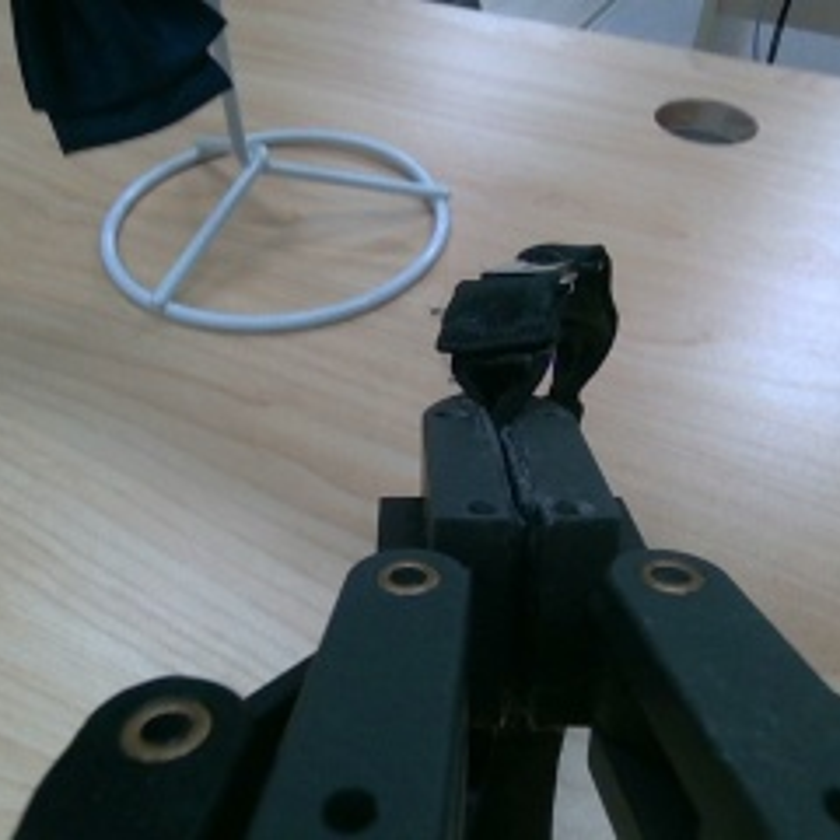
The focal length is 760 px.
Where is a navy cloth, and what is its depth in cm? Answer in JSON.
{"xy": [120, 75], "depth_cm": 18.4}
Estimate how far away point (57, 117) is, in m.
0.18
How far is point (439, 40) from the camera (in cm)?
43.5
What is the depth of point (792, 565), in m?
0.20
